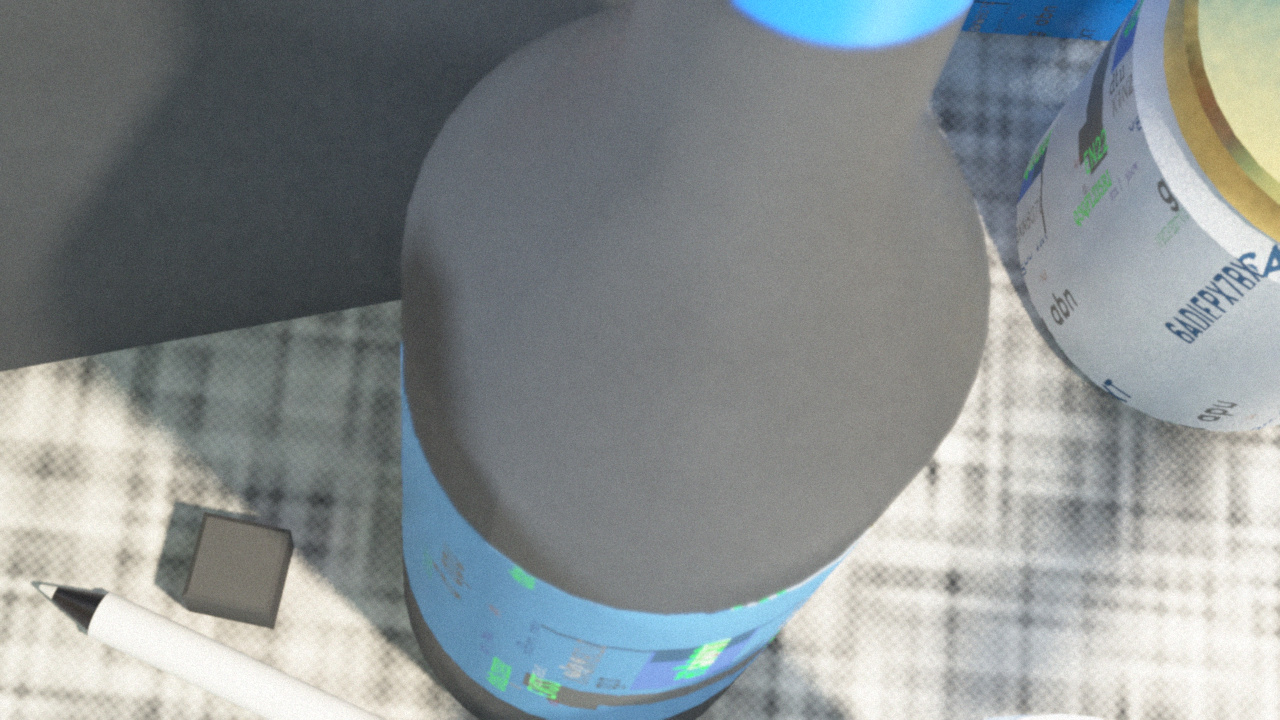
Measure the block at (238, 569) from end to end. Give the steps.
Actual span ≈ 2.0 cm
Endpoints: (227, 619), (249, 521)
Apparent span = √((249 - 227)² + (619 - 521)²) = 100 px
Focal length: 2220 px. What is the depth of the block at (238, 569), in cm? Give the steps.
Depth = focal length · actual span / apparent span = 2220 · 2.0 / 100 = 44.4 cm
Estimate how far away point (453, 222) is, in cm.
26.7
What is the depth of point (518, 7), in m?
0.351
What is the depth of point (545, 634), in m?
0.337
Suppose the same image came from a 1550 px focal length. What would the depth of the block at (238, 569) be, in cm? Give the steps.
Depth = focal length · actual span / apparent span = 1550 · 2.0 / 100 = 31.0 cm
